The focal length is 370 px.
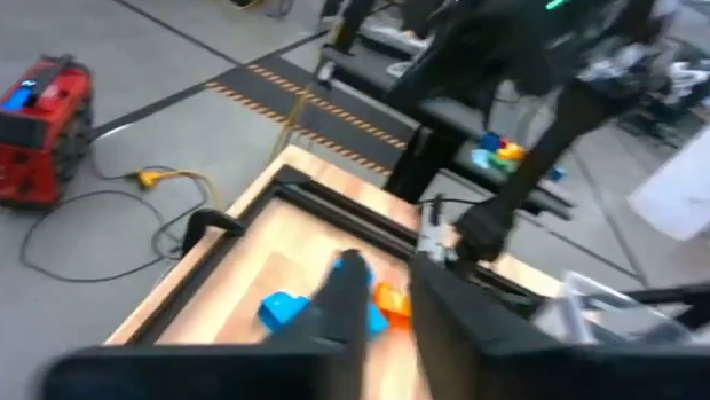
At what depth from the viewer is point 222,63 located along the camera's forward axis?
9.398 ft

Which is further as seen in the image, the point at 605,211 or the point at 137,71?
the point at 605,211

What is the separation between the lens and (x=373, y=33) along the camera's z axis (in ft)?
3.751

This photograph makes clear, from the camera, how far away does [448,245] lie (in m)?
0.719

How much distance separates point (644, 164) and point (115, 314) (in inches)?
255.15

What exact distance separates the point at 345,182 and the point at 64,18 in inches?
107.56

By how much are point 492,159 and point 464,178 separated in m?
0.112

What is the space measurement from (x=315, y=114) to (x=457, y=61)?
102.36 inches

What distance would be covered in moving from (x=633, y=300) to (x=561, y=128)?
347 millimetres

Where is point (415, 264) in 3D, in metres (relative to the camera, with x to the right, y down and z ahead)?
(0.016, 0.017, 0.101)

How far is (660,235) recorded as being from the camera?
365.1cm

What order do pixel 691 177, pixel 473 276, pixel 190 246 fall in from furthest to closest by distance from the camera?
pixel 691 177
pixel 473 276
pixel 190 246

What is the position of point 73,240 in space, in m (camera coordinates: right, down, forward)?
(-1.026, 0.146, 1.341)

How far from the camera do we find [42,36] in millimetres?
2181

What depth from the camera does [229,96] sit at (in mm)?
2526

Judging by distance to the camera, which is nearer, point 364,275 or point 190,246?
point 364,275

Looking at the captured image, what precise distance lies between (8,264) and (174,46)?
207.0 cm

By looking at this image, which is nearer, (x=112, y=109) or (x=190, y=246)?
(x=190, y=246)

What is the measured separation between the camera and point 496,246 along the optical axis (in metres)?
0.620

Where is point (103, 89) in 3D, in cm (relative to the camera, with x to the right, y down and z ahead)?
(-139.5, -61.0, 204.6)

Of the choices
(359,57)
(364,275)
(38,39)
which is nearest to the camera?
(364,275)

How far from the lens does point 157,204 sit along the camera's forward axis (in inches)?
63.53

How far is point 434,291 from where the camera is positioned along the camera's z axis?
0.078 meters
